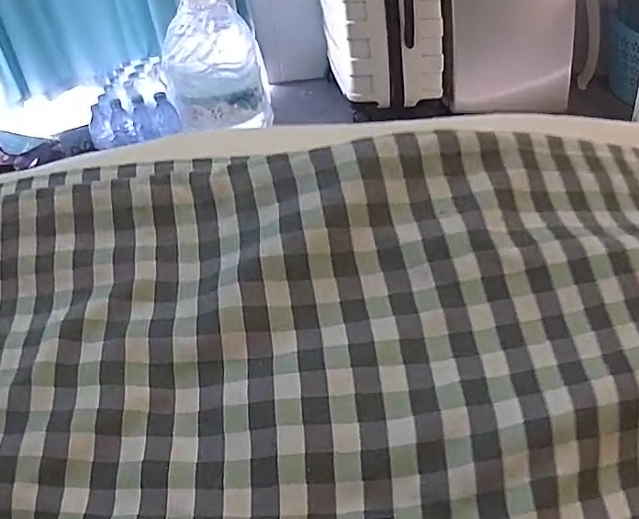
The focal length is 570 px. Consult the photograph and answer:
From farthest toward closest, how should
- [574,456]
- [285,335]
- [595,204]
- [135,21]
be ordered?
[135,21] → [595,204] → [285,335] → [574,456]

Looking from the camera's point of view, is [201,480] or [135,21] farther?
[135,21]

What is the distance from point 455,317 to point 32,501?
0.17 m

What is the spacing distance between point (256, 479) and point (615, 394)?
0.13 meters

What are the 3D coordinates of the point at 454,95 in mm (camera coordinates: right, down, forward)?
(404, -474, 1559)

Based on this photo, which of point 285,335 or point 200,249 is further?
point 200,249

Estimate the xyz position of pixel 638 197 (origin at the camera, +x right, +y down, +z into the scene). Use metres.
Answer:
(0.154, -0.036, 0.240)

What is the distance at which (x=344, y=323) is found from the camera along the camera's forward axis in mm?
210

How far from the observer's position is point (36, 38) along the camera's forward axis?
5.537ft

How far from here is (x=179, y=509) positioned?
166 millimetres

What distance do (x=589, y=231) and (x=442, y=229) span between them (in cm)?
6.6

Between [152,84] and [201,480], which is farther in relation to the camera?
[152,84]

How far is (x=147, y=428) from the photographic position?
0.610ft

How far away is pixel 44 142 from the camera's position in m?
1.52

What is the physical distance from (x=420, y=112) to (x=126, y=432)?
5.014 ft

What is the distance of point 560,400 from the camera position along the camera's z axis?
179 millimetres

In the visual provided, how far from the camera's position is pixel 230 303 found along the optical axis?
0.21 meters

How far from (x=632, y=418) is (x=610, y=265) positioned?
0.204ft

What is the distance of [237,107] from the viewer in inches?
53.98

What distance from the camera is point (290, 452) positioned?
180mm

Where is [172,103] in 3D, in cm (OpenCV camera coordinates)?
(-35.3, -40.6, 137.9)

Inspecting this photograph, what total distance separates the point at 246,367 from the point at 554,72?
1.65 metres

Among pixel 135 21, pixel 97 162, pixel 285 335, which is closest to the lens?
pixel 285 335
